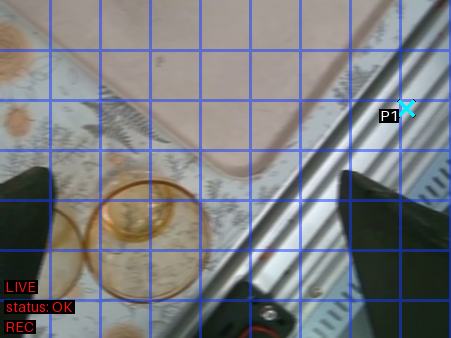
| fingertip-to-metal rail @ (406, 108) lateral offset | Right 7.9 inches |
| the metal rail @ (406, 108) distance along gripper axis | 8.2 inches |
